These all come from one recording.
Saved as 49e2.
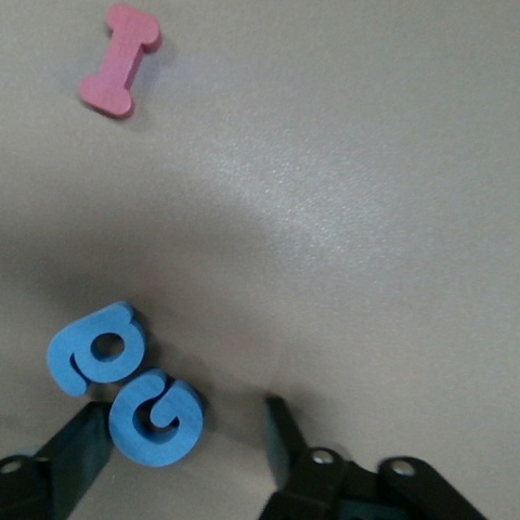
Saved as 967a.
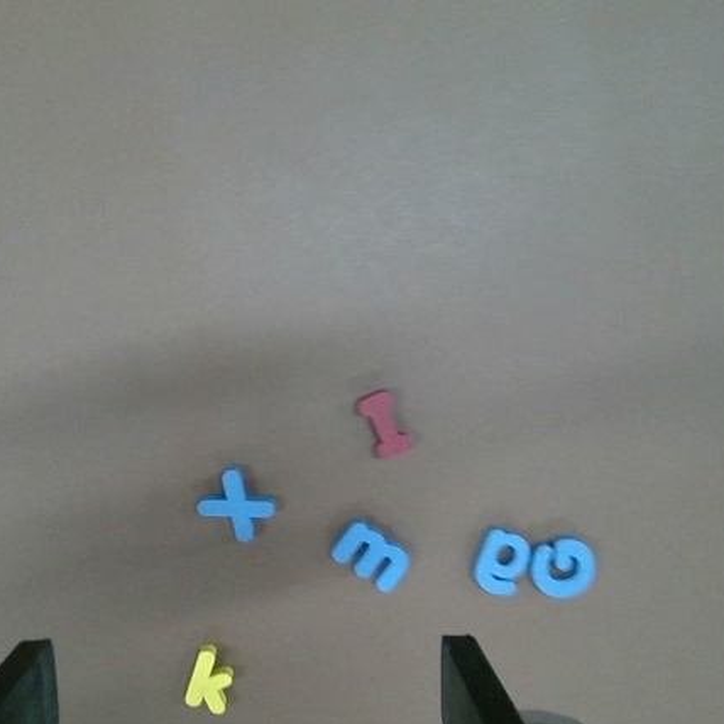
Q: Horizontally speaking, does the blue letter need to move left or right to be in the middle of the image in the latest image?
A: Left
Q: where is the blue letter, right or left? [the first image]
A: Left
